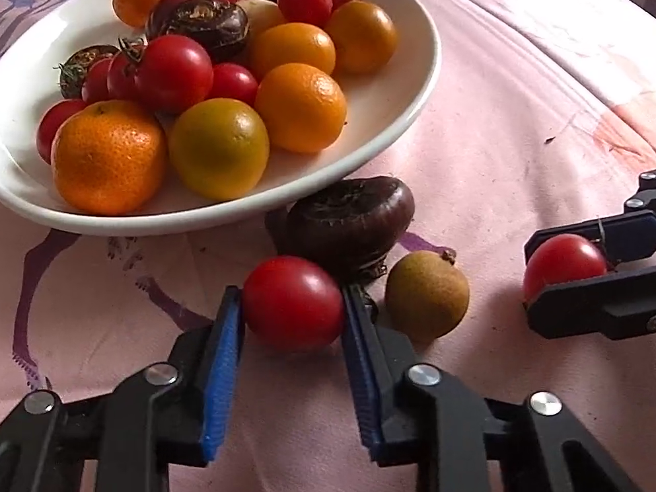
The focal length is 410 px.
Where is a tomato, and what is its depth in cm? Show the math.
Position in the image: (291, 301)
Opposite edges: (242, 303), (342, 303)
Span in pixels = 342 - 242 = 100 px
Actual span ~ 2.9 cm
Depth = focal length * actual span / span in pixels = 410 * 2.9 / 100 = 11.9 cm
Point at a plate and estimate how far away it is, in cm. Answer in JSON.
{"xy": [19, 90], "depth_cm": 20.0}
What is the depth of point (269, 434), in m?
0.111
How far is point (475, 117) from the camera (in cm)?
19.6
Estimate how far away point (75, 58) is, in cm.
19.8
